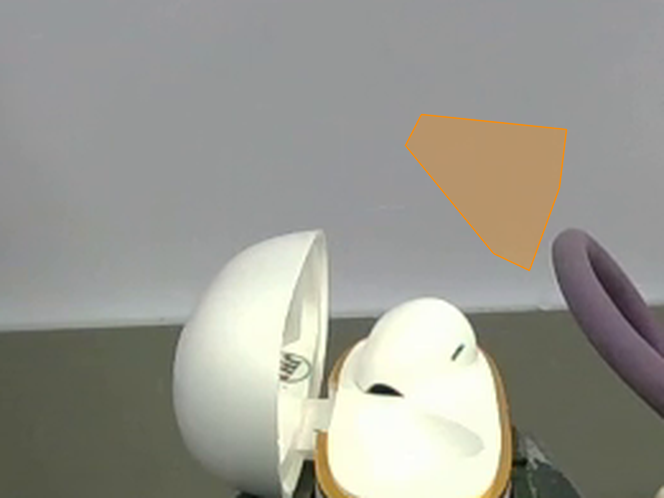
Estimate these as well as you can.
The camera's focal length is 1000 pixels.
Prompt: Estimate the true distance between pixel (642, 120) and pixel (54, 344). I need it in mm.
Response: 461 mm.

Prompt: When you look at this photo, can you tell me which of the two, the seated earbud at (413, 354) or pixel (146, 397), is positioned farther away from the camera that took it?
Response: Pixel (146, 397).

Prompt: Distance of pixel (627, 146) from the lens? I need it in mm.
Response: 769 mm.

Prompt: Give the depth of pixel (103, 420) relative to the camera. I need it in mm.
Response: 564 mm.

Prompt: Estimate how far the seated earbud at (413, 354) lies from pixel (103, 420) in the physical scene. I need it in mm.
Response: 463 mm.

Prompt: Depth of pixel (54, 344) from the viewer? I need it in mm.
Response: 629 mm.

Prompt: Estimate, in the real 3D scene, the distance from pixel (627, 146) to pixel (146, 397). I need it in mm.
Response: 418 mm.

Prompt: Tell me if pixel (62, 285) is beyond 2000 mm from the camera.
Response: No.

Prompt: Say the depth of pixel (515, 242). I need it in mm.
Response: 773 mm.

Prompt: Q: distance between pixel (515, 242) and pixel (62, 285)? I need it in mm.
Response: 338 mm.

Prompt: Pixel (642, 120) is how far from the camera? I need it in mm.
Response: 762 mm.

